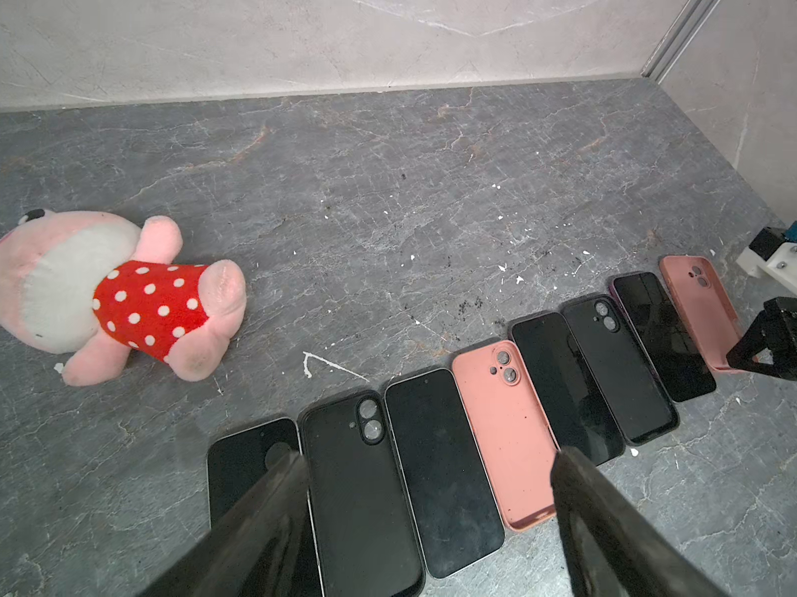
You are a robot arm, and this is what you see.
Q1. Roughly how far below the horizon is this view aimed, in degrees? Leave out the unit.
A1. 63

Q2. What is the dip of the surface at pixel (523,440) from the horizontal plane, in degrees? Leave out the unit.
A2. 1

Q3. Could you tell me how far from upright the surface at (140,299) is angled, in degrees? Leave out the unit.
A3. 77

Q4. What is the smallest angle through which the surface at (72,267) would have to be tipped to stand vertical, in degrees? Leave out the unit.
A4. 62

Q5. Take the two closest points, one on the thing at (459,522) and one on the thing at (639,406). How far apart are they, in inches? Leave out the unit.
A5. 6.1

